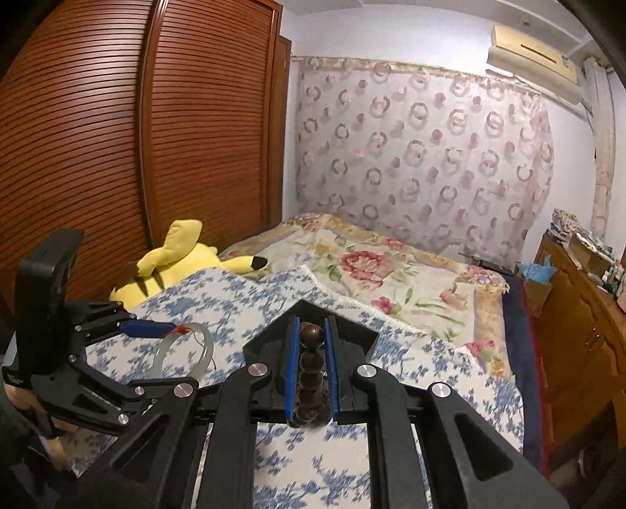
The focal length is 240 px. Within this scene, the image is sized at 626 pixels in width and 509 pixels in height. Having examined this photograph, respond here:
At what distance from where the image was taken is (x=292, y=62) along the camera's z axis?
67.35 inches

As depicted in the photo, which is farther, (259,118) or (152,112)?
(259,118)

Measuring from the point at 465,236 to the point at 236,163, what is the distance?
70.17 inches

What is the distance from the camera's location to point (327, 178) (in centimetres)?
211.4

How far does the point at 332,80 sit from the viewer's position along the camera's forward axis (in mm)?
1661

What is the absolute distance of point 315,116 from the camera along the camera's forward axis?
1889mm

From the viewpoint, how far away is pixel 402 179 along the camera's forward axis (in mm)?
1794

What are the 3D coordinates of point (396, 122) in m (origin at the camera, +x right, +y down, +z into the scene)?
(0.677, -1.138, 1.610)

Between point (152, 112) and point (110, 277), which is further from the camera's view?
point (110, 277)

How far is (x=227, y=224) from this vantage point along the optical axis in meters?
1.15

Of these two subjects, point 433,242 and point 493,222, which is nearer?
point 493,222

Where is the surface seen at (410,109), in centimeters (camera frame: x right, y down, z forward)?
(78.2, -122.7, 150.3)

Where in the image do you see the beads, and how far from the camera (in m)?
(310,368), 0.113 m

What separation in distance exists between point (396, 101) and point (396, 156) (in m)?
0.48

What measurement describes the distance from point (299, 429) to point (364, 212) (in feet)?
6.63

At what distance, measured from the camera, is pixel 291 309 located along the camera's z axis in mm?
338

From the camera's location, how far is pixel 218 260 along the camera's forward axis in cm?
73.7

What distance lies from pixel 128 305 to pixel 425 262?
50.40 inches
